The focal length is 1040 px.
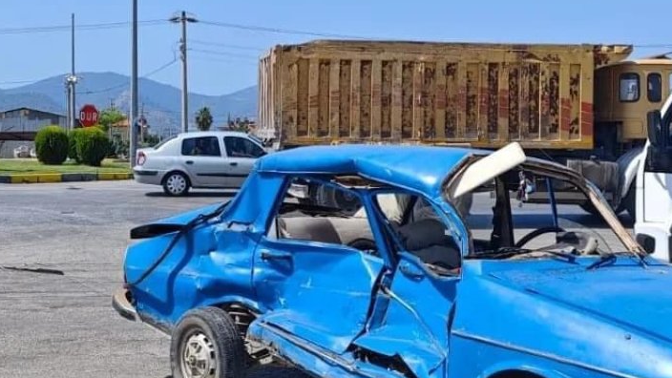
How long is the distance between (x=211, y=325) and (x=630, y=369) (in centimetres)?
253

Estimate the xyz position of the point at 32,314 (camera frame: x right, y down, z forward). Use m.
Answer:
(-2.62, 1.09, 8.91)

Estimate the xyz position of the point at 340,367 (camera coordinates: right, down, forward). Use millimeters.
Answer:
(18, 877, 5214)

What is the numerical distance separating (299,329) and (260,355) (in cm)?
43

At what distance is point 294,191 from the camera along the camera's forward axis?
20.7ft

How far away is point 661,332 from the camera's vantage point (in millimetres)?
4182

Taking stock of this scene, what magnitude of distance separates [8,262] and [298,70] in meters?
7.64

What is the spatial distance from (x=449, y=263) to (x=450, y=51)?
13.7m

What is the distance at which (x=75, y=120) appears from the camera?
67599 millimetres

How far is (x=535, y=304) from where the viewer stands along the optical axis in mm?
4456

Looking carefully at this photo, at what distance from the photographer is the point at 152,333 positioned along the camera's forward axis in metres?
8.23

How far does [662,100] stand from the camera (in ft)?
61.6

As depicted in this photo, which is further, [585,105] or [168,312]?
[585,105]

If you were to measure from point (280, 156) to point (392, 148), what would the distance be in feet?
2.45

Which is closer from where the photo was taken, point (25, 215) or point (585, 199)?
point (585, 199)

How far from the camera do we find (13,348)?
24.9 ft

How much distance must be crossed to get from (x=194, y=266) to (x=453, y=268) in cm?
186

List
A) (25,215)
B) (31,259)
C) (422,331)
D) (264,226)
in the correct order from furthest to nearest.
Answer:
(25,215) → (31,259) → (264,226) → (422,331)

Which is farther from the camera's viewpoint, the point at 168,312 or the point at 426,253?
the point at 168,312

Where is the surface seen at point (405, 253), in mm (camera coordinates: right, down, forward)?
(336, 314, 5179)

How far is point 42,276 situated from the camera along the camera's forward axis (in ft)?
35.9

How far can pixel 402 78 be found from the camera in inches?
723

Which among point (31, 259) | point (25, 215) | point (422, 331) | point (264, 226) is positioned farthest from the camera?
point (25, 215)
